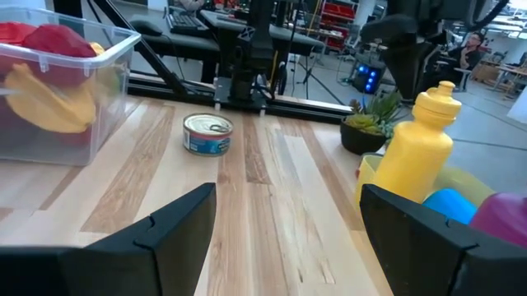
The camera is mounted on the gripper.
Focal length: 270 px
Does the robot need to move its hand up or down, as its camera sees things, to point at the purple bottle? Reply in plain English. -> Seen from the hand camera, aiming at the purple bottle calls for a shift down.
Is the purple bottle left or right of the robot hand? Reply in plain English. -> Horizontally, the purple bottle is offset from the gripper to the right.
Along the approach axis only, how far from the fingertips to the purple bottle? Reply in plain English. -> The forward offset of the purple bottle from the gripper's fingertips along the tool axis is 90 millimetres.
